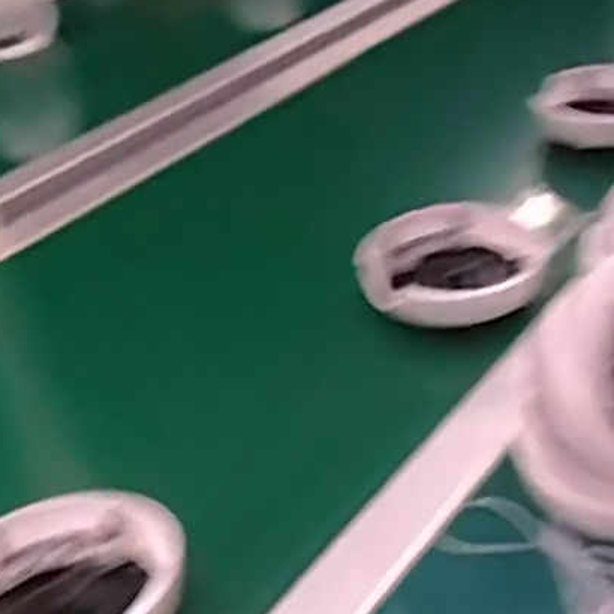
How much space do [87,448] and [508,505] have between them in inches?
21.45

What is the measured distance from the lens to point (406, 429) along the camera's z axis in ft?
2.97

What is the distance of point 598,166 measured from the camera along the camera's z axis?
828 millimetres

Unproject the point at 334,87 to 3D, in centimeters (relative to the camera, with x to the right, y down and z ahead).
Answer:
(3.4, -25.8, 117.1)

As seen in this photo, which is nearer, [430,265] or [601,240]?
[601,240]

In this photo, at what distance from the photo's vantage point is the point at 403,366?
0.88m

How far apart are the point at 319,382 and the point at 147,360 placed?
16.2cm

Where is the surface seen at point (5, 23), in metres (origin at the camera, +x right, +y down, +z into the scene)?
(-0.356, -0.335, 1.214)

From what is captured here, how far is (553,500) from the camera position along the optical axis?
47.6 centimetres

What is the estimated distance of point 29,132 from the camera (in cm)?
144.2

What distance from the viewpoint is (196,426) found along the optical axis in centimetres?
94.6

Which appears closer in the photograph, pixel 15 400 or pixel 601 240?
pixel 601 240

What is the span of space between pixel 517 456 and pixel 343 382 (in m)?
0.41

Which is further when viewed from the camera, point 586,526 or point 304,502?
point 304,502

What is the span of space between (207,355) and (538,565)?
0.51m

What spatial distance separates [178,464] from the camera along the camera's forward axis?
0.96 metres

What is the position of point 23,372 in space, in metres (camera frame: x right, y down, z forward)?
(-0.253, 0.059, 0.899)

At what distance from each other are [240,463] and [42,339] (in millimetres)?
217

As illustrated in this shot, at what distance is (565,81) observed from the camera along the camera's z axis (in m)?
0.89

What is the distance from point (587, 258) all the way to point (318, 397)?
37.7 cm

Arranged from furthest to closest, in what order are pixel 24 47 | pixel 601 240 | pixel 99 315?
pixel 24 47
pixel 99 315
pixel 601 240

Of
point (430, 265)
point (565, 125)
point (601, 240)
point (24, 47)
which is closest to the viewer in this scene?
point (601, 240)

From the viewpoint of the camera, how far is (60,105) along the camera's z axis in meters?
1.44
